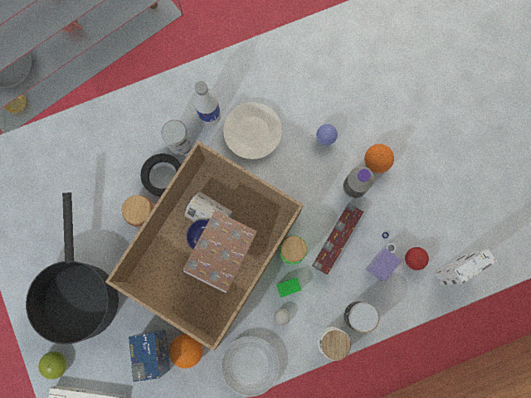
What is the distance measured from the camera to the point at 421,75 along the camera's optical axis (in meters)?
1.681

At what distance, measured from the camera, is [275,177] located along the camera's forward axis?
64.50 inches

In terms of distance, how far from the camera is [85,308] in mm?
1584

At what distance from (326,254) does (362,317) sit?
18.6 centimetres

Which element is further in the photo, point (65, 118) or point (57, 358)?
point (65, 118)

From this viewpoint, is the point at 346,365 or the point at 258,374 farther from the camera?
the point at 346,365

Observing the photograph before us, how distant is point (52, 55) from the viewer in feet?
7.610

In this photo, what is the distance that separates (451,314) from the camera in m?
2.386

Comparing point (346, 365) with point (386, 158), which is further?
point (346, 365)

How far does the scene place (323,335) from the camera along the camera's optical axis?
4.873ft

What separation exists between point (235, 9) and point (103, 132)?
45.46 inches

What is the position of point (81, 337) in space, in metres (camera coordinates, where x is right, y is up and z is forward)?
(-0.472, -0.355, 1.573)

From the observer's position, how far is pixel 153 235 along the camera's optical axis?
1591 millimetres

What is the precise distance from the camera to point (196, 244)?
1.549 metres

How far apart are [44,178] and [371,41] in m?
0.968

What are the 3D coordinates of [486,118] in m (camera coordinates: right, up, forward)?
(0.601, 0.220, 1.661)

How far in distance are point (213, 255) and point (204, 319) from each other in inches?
8.09

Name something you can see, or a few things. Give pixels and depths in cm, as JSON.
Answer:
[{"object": "block", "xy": [383, 264], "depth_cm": 152.7}]
